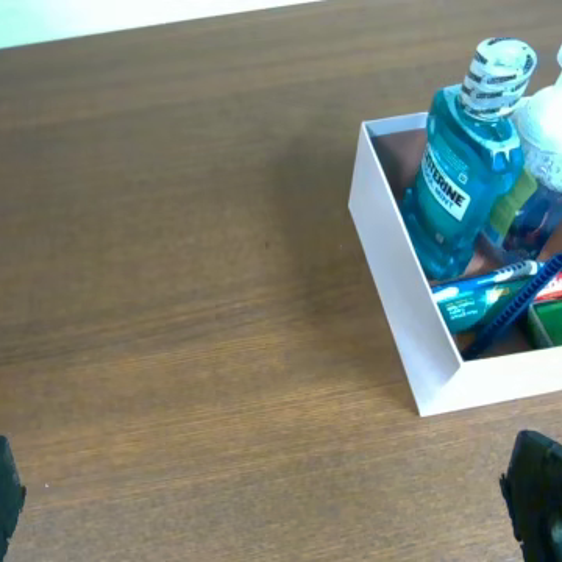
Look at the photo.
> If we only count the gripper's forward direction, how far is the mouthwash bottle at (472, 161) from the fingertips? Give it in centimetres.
Roughly 22.7 cm.
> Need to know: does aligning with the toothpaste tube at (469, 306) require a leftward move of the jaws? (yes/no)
No.
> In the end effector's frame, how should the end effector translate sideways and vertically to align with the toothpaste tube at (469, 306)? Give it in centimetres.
14.8 cm right, 10.6 cm down.
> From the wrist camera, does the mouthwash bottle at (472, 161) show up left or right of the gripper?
Right.
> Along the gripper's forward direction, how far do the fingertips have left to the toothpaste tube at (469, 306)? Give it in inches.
Roughly 9.9 in.
